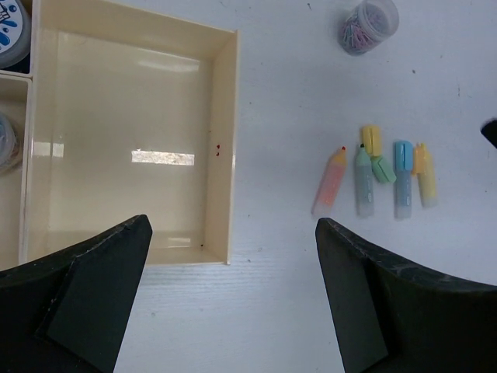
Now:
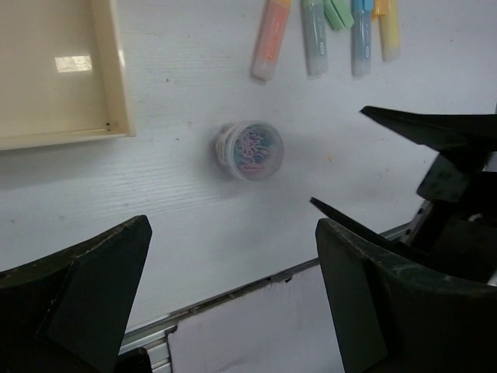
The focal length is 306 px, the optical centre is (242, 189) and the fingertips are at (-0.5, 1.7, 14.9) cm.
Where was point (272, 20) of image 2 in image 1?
[331, 177]
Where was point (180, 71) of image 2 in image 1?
[259, 209]
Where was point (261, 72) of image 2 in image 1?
[319, 213]
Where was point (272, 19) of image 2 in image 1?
[331, 176]
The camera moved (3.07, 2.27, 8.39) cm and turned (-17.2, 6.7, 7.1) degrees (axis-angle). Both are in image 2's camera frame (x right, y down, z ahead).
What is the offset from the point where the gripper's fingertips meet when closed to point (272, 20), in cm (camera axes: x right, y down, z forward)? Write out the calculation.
Same point in image 1: (331, 177)
Lens distortion: small
With the camera's turn undone = (331, 177) rotated by (17.2, -6.7, -7.1) degrees = (289, 73)
Disparity in y = 73 - 20 = 53 px
Pixels from centre = 73 - 189 = -116 px
Depth = (focal length × move down - pixels from centre × move ahead) / disparity = (306 × 2.27 - (-116) × 8.39) / 53 = (694.62 - (-973.24)) / 53 = 1667.86 / 53 = 31.5 cm
Right of the camera ≈ 3.1 cm
Down from the camera ≈ -17.6 cm
Offset = (right, down, depth) - fingertips = (3.1, -17.6, 31.5) - (-0.5, 1.7, 14.9) = (3.6, -19.3, 16.6) cm
Would closing now pinch that exact spot? no
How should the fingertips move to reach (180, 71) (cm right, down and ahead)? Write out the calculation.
Same point in image 1: (259, 209)
Lens distortion: small
With the camera's turn undone = (259, 209) rotated by (17.2, -6.7, -7.1) degrees = (220, 116)
Disparity in y = 116 - 71 = 45 px
Pixels from centre = 116 - 189 = -73 px
Depth = (focal length × move down - pixels from centre × move ahead) / disparity = (306 × 2.27 - (-73) × 8.39) / 45 = (694.62 - (-612.47)) / 45 = 1307.09 / 45 = 29.0 cm
Right of the camera = (x - centre x) × depth / focal length = (180 - 242) × 29.0 / 306 = -5.9 cm
Down from the camera = (y - centre y) × depth / focal length = (71 - 189) × 29.0 / 306 = -11.2 cm
Offset = (right, down, depth) - fingertips = (-5.9, -11.2, 29.0) - (-0.5, 1.7, 14.9) = (-5.4, -12.9, 14.1) cm
Would closing now pinch that exact spot? no
